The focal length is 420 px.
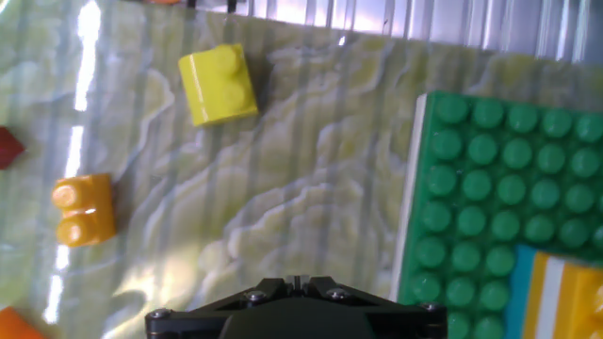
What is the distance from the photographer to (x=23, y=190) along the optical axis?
1.380ft

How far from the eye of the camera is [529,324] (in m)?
0.361

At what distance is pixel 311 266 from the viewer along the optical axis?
436mm

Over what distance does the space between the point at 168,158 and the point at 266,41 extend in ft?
0.503

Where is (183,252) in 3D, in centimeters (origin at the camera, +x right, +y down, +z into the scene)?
(-12.2, 8.8, 43.0)

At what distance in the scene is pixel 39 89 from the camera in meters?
0.420

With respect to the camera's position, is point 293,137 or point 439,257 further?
point 293,137

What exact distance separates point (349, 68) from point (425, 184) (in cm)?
14.1

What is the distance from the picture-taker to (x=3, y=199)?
1.377 ft

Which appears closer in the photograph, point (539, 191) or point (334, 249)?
point (539, 191)

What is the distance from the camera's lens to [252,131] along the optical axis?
0.431 m

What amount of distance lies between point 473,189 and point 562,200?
8.5cm

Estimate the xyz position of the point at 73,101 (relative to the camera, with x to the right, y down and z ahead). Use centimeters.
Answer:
(-22.8, -6.3, 42.2)

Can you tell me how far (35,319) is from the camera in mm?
423

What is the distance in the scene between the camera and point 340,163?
43.5cm

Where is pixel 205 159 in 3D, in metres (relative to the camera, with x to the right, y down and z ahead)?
(-0.100, -0.006, 0.430)

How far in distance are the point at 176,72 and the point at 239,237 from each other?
0.582 feet

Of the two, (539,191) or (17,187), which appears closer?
(539,191)

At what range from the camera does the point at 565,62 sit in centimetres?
44.2

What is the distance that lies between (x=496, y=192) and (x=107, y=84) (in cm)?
38.4

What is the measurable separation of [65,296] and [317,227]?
0.850 feet
